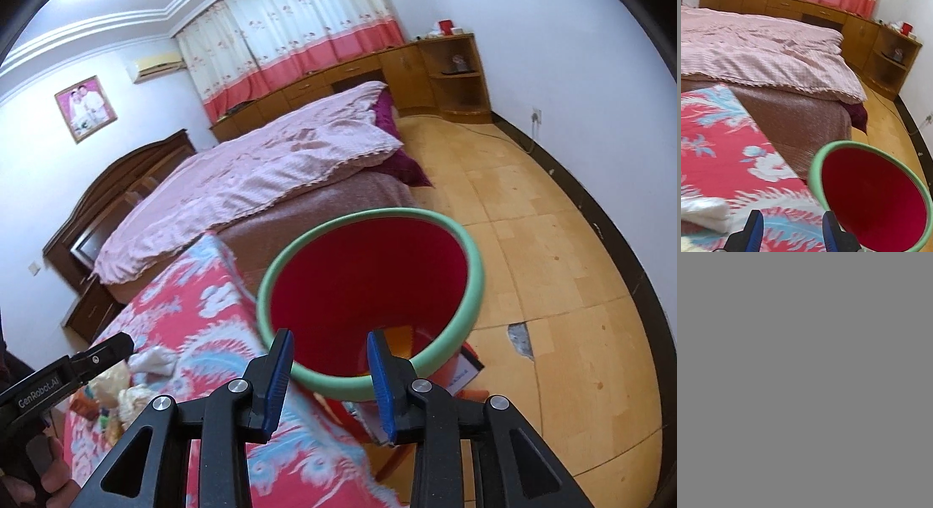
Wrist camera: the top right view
What's the z-distance of the point at (691, 211) from the camera (meters)? A rough figure will do. Roughly 0.16 m from the viewpoint.
What's the difference between how far the pink quilt near (719, 47) is and how far the point at (765, 147) is from the camera (meters)? A rough figure will do. The pink quilt near (719, 47) is 0.47 m farther back.
I'd like to know the distance between the red floral cloth near (692, 143) and the point at (906, 161). Measure in meters. A rough figure will do. My estimate is 1.46 m.
Distance from camera to the point at (914, 204) minus distance to the red floral cloth near (692, 143): what is it (meters)? A rough figure will do. 0.08 m.
